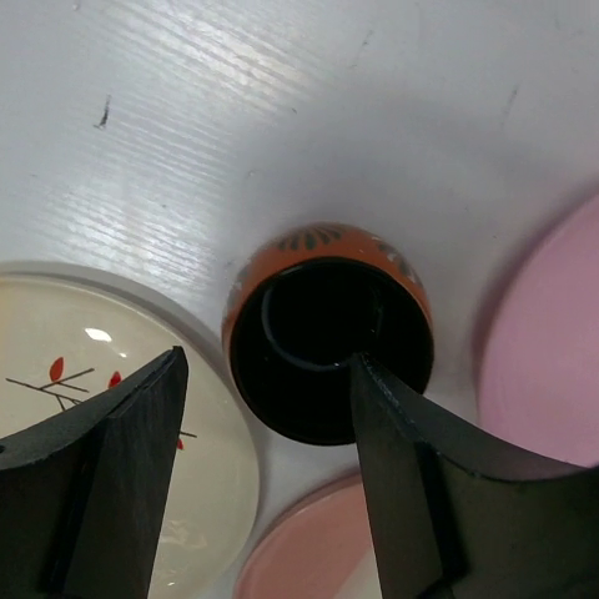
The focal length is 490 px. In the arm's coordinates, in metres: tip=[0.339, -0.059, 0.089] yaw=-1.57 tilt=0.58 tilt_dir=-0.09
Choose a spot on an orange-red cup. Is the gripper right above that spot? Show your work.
Orange-red cup: pixel (327, 293)
Spot straight below the gripper: (264, 299)
Offset right in the picture: about 0.027 m
Offset up in the picture: about 0.001 m
Picture right, in the arm's axes = (cos(yaw), sin(yaw)) = (cos(-1.57), sin(-1.57)) = (0.001, -1.000)
Picture up, in the arm's axes = (-sin(yaw), cos(yaw)) = (1.000, 0.001)
Move = offset right * picture right + offset up * picture up = 0.027 * (0.001, -1.000) + 0.001 * (1.000, 0.001) = (0.001, -0.027) m
New position = tip + move = (0.339, -0.059) + (0.001, -0.027) = (0.340, -0.086) m
Distance to move = sqrt(0.001^2 + (-0.027)^2) = 0.027 m
Lined up (within 0.02 m)? 0.027 >= 0.02, so no
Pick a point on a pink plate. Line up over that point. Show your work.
Pink plate: pixel (582, 386)
Spot straight below the gripper: (264, 299)
Offset right in the picture: about 0.156 m
Offset up in the picture: about -0.048 m
Picture right, in the arm's axes = (cos(yaw), sin(yaw)) = (cos(-1.57), sin(-1.57)) = (0.001, -1.000)
Picture up, in the arm's axes = (-sin(yaw), cos(yaw)) = (1.000, 0.001)
Move = offset right * picture right + offset up * picture up = 0.156 * (0.001, -1.000) + (-0.048) * (1.000, 0.001) = (-0.048, -0.156) m
New position = tip + move = (0.339, -0.059) + (-0.048, -0.156) = (0.291, -0.215) m
Distance to move = sqrt((-0.048)^2 + (-0.156)^2) = 0.163 m
Lined up to begin with (within 0.02 m)? 0.163 >= 0.02, so no
